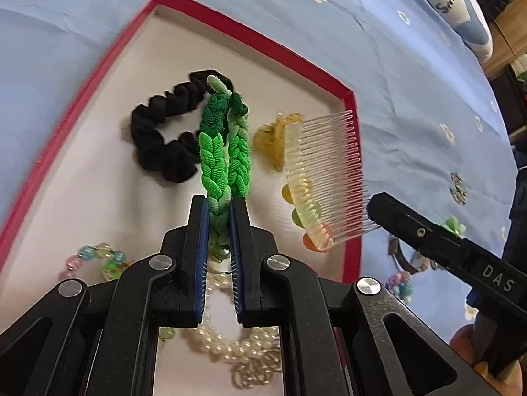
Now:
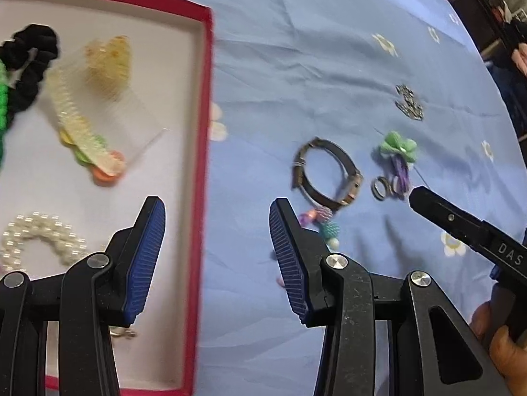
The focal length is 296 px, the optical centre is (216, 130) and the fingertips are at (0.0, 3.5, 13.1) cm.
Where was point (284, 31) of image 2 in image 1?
[388, 117]
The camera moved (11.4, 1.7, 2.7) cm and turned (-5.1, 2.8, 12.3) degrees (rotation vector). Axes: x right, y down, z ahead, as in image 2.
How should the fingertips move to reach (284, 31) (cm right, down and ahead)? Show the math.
Match in image 1: (388, 117)
Lens distortion: too large to triangulate
Depth by eye ≈ 30.5 cm
Right of the camera ≈ 7.4 cm
Down from the camera ≈ -10.8 cm
From the fingertips = (right, down, depth) - fingertips = (7.4, -10.8, 30.5) - (0.0, 3.5, 13.1) = (7.4, -14.3, 17.4) cm
Between the fingers? no
